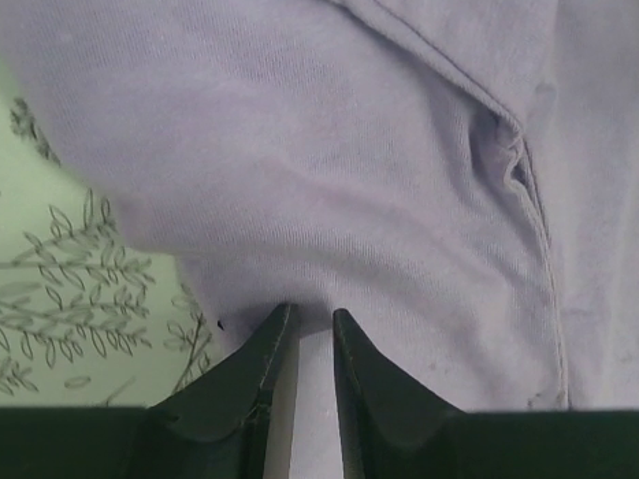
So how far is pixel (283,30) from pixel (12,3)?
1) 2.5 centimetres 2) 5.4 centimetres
2
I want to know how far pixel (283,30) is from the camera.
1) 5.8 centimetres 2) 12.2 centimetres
2
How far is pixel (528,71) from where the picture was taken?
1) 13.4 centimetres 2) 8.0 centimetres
1
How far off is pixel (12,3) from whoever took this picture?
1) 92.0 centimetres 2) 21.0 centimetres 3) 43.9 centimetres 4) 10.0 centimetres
4
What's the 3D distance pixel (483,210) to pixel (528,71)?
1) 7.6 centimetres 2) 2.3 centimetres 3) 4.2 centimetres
3
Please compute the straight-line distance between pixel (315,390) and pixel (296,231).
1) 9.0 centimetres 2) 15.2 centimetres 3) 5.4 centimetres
3
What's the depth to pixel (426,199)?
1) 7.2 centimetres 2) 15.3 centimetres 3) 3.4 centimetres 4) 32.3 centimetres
2
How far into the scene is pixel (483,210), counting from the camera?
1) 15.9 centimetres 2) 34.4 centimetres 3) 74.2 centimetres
1
